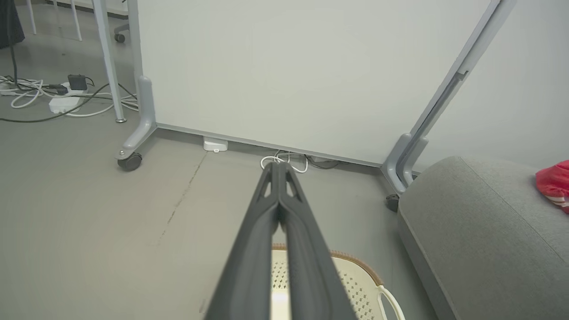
Along the camera's viewing axis, the point at (46, 242) is 18.4 inches out.
Seen from the camera, the point at (139, 203) lies at a depth of 23.9 inches.
Depth-wise, of the point at (210, 165) and the point at (138, 280), the nearer is the point at (138, 280).
